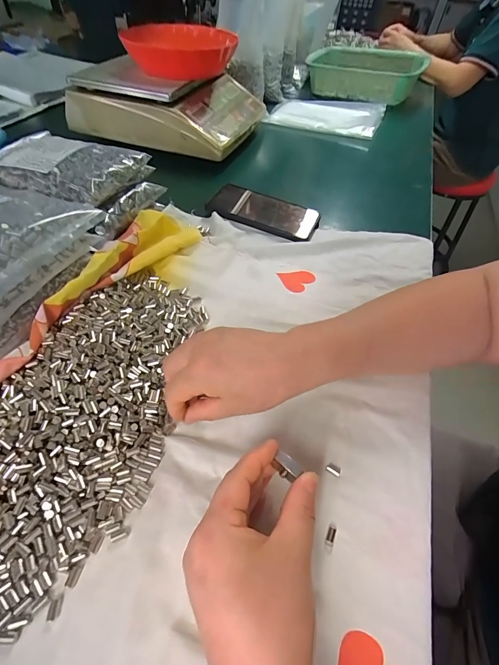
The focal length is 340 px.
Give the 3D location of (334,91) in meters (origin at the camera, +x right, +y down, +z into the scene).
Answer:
(0.226, -0.643, 0.904)

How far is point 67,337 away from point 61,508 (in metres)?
0.15

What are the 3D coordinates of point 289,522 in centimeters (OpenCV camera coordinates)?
(2.2, 10.9, 19.7)

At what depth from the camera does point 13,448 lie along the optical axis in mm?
254

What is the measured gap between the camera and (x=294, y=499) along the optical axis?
0.21m

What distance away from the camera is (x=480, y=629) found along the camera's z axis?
12.75 inches

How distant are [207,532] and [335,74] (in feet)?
3.46

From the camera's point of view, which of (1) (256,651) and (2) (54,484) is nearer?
(1) (256,651)

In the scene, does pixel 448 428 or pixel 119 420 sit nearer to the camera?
pixel 119 420

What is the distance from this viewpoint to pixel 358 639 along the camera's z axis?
0.21m

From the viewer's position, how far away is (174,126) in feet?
1.91

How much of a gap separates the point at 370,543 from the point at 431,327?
171mm

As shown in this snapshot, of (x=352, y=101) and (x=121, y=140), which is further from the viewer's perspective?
(x=352, y=101)

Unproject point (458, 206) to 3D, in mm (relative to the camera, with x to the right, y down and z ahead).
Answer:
(848, -515, 1403)

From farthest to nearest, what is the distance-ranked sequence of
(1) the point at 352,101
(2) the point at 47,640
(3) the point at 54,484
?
(1) the point at 352,101, (3) the point at 54,484, (2) the point at 47,640

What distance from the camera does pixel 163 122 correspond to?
582mm

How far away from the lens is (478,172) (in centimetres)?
120.8

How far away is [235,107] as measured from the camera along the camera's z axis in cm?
65.8

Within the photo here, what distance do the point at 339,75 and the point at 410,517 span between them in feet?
3.29

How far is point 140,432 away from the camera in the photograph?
28.4cm

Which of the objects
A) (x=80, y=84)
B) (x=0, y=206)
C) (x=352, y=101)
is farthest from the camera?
(x=352, y=101)

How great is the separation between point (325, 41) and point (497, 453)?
1.46 metres

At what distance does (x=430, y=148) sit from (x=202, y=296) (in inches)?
45.38
